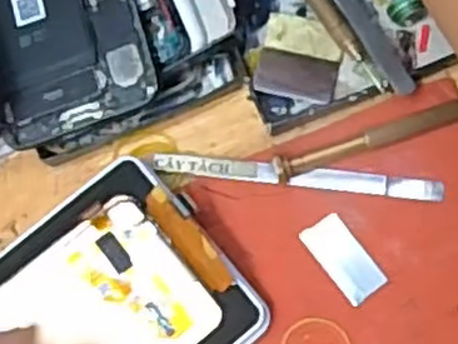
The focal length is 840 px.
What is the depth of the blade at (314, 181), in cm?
37.6
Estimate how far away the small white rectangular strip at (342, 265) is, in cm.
36.8
